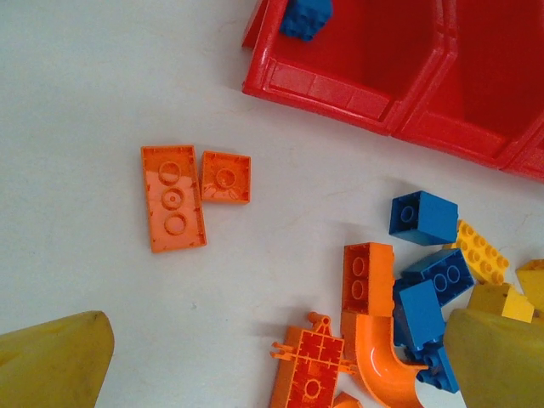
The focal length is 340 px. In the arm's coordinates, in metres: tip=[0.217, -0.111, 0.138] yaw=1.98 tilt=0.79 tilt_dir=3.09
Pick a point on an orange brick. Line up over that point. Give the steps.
Orange brick: at (171, 178)
Where the gripper would land: (196, 305)
Error right in the picture ≈ -0.020 m
Error up in the picture ≈ 0.076 m
Picture right, in the arm's axes = (cos(yaw), sin(yaw)) = (cos(1.98), sin(1.98)) = (-0.398, 0.917)
Picture up, in the arm's axes = (-sin(yaw), cos(yaw)) = (-0.917, -0.398)
Move = error right · picture right + error up · picture up = -0.020 · (-0.398, 0.917) + 0.076 · (-0.917, -0.398) = (-0.062, -0.049) m
Goal = tip + move = (0.217, -0.111) + (-0.062, -0.049) = (0.155, -0.160) m
Distance to move = √((-0.062)² + (-0.049)²) = 0.079 m
Lined up before the move (within 0.02 m)? 0.079 ≥ 0.02, so no
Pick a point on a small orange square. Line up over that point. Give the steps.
Small orange square: at (225, 172)
Where the gripper would land: (196, 305)
Error right in the picture ≈ 0.014 m
Error up in the picture ≈ 0.085 m
Picture right, in the arm's axes = (cos(yaw), sin(yaw)) = (cos(1.98), sin(1.98)) = (-0.398, 0.917)
Picture up, in the arm's axes = (-sin(yaw), cos(yaw)) = (-0.917, -0.398)
Move = error right · picture right + error up · picture up = 0.014 · (-0.398, 0.917) + 0.085 · (-0.917, -0.398) = (-0.084, -0.021) m
Goal = tip + move = (0.217, -0.111) + (-0.084, -0.021) = (0.133, -0.132) m
Distance to move = √((-0.084)² + (-0.021)²) = 0.087 m
Lined up before the move (within 0.02 m)? 0.087 ≥ 0.02, so no
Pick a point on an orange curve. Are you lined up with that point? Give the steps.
Orange curve: at (388, 378)
Where the gripper would land: (196, 305)
Error right in the picture ≈ 0.131 m
Error up in the picture ≈ -0.054 m
Picture right, in the arm's axes = (cos(yaw), sin(yaw)) = (cos(1.98), sin(1.98)) = (-0.398, 0.917)
Picture up, in the arm's axes = (-sin(yaw), cos(yaw)) = (-0.917, -0.398)
Move = error right · picture right + error up · picture up = 0.131 · (-0.398, 0.917) + (-0.054) · (-0.917, -0.398) = (-0.003, 0.142) m
Goal = tip + move = (0.217, -0.111) + (-0.003, 0.142) = (0.214, 0.031) m
Distance to move = √((-0.003)² + 0.142²) = 0.142 m
Lined up (within 0.02 m)? 0.142 ≥ 0.02, so no
